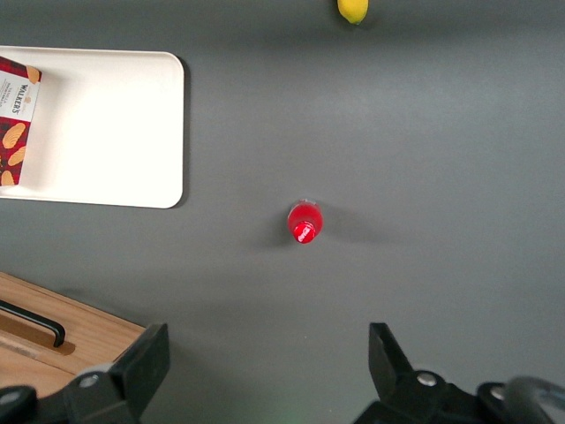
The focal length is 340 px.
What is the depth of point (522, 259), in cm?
58.9
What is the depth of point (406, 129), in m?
0.570
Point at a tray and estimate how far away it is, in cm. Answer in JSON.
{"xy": [104, 141], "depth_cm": 59.5}
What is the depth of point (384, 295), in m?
0.609
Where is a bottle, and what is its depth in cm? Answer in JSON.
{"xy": [305, 220], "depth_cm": 47.5}
